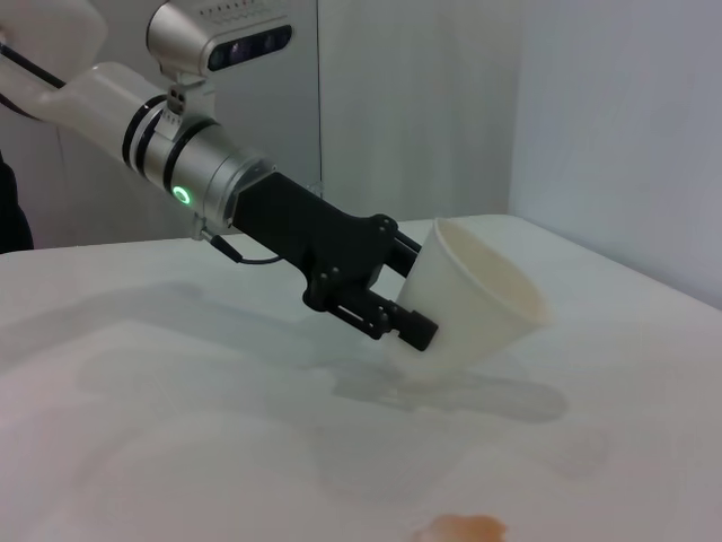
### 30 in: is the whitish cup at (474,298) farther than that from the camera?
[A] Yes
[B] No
[B]

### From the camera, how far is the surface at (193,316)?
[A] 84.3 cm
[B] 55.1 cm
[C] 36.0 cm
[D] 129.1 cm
[B]

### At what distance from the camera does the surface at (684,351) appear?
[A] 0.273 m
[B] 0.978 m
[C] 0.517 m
[C]

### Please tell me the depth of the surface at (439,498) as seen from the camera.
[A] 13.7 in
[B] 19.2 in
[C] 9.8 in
[A]

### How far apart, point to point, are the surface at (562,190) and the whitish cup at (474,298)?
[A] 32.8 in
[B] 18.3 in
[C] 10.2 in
[B]

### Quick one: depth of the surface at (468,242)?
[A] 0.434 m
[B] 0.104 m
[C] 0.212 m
[A]

